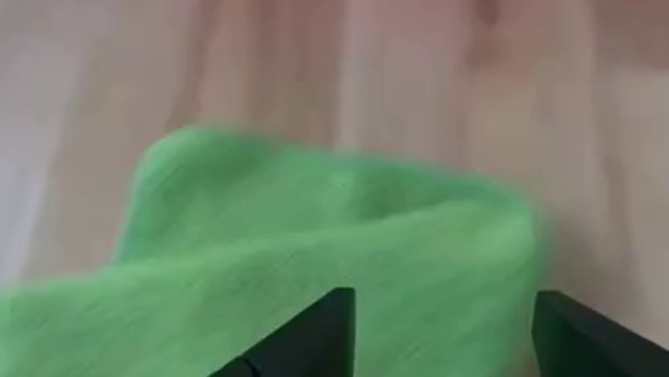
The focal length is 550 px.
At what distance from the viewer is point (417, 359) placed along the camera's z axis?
0.148 m

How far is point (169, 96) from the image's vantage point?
0.632ft

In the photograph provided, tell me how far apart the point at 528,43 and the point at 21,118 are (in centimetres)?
17.2

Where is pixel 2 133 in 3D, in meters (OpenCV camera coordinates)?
(-0.104, -0.017, 0.190)

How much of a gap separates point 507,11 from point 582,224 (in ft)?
0.283

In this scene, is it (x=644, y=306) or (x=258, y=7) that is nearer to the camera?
(x=644, y=306)

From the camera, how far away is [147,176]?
178 millimetres

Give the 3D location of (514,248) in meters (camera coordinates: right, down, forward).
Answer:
(0.054, 0.018, 0.160)

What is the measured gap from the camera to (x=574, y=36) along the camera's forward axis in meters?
0.196

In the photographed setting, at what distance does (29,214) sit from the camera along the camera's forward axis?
17.7 cm

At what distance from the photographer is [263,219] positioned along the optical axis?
17.2cm

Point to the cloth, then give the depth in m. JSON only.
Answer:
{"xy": [349, 251], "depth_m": 0.163}

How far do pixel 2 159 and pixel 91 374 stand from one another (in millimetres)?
76

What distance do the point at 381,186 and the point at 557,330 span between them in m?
0.092

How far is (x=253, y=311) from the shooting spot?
0.158m

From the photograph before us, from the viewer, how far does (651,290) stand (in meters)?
0.155
